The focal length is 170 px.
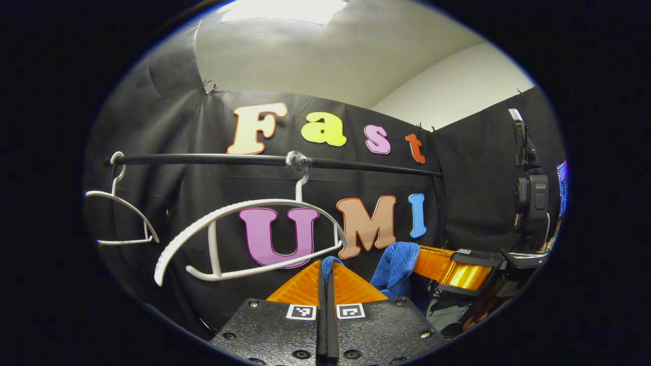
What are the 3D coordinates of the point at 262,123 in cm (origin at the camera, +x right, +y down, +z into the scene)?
(-27.6, -31.1, 64.1)

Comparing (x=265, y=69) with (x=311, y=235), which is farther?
(x=265, y=69)

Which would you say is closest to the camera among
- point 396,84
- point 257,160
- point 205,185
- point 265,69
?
point 257,160

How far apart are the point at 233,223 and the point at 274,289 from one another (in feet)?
1.160

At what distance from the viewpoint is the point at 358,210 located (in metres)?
0.688

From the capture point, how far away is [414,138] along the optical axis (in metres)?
1.036

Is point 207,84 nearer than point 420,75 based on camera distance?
Yes

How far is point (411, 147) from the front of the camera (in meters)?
0.984

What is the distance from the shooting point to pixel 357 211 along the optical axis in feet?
2.255

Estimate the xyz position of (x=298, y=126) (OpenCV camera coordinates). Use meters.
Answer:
(-0.122, -0.304, 0.703)

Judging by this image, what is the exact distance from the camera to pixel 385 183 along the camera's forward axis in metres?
0.783

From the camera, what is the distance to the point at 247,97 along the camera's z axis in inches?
25.92

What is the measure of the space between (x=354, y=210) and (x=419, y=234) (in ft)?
1.582

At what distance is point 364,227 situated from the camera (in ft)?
2.245

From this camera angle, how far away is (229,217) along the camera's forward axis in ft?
1.778

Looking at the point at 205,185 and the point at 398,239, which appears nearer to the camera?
the point at 205,185

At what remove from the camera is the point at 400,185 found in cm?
81.2

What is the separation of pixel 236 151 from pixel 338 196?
0.485 meters

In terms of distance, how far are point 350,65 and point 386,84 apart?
54.6 cm

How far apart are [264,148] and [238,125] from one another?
184 mm

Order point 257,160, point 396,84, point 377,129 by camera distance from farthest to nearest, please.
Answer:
point 396,84 > point 377,129 > point 257,160

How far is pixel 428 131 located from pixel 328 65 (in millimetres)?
1205

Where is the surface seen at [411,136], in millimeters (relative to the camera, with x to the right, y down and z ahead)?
(634, -401, 1026)
